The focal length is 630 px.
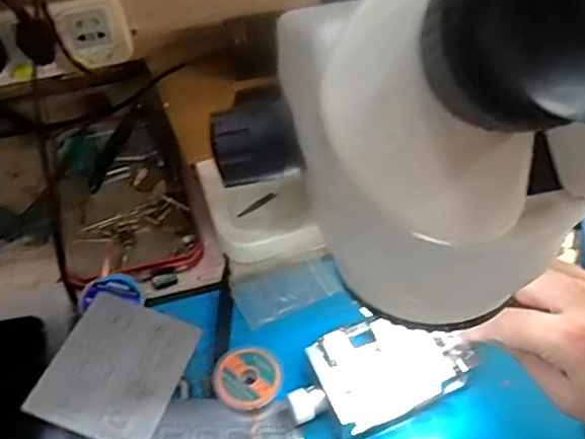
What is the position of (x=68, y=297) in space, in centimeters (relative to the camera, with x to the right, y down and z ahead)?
(-16.4, 5.8, 45.8)

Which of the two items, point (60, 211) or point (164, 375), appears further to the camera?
point (60, 211)

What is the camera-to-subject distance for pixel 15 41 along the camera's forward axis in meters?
0.567

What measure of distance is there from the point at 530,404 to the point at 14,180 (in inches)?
17.58

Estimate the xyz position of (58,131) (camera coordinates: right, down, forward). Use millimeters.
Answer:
(-209, -77, 571)

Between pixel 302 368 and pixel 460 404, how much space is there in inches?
4.16

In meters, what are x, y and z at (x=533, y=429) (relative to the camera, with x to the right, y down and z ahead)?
(0.152, 0.133, 0.383)

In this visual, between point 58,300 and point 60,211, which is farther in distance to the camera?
point 60,211

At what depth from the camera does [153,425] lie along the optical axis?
38.6 centimetres

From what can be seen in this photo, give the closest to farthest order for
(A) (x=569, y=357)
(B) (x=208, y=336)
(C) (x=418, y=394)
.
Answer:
(A) (x=569, y=357) < (C) (x=418, y=394) < (B) (x=208, y=336)

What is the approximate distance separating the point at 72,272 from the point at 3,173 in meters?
0.138

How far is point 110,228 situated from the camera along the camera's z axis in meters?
0.505

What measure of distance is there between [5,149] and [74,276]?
0.170 meters

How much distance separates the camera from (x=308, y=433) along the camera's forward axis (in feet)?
1.277

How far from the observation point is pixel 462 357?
390 mm

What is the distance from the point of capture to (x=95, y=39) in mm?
594

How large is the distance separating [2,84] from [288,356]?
1.253ft

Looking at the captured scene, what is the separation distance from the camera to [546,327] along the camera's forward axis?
0.320 meters

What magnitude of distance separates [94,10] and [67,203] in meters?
0.178

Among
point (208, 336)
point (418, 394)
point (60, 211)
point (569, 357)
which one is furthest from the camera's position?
point (60, 211)

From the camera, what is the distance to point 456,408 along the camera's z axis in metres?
0.396

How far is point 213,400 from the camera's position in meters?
0.399
